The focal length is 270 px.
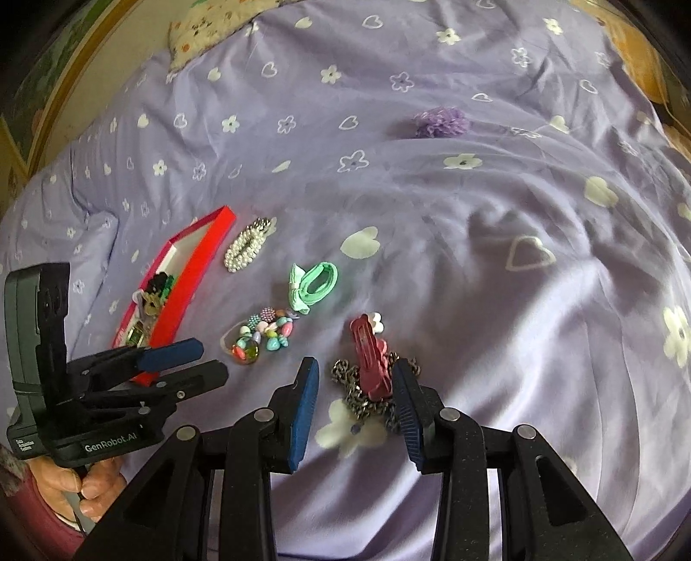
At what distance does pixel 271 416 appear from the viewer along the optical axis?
0.252ft

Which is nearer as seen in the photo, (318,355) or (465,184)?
(318,355)

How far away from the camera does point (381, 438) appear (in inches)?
5.01

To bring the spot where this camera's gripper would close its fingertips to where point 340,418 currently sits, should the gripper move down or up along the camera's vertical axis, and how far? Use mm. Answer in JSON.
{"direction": "down", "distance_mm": 35}

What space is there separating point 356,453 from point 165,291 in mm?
372

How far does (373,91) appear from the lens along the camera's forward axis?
39.1 centimetres

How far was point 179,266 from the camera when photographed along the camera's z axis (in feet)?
1.27

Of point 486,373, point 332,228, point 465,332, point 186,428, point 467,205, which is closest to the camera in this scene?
point 186,428

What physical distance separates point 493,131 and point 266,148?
412mm

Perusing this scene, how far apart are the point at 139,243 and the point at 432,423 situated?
0.79 m

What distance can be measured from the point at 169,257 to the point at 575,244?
0.62 meters

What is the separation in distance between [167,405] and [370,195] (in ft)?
0.82

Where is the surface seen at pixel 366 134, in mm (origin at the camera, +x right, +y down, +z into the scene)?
(24, -251, 358)

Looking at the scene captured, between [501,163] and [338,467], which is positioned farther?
[501,163]

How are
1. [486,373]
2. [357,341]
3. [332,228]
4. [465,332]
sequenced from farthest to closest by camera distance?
[332,228], [357,341], [465,332], [486,373]

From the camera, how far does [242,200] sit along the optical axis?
392 mm

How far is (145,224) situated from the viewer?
0.56 meters

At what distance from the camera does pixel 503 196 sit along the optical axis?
0.19 metres

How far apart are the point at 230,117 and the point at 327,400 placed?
603mm

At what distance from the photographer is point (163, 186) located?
52.1cm

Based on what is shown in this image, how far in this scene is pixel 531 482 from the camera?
0.152ft

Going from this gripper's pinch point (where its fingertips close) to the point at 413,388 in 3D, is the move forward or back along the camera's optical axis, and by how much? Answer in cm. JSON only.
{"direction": "back", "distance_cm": 3.0}

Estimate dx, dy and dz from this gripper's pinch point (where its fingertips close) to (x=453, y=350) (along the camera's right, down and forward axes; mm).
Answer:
(56, -6, 10)

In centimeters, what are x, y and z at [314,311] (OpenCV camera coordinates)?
(-2.8, 1.2, 20.3)

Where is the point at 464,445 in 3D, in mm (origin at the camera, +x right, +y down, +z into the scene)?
(34, 45, 65)

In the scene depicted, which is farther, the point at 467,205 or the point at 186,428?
the point at 467,205

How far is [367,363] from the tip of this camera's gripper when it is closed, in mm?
24
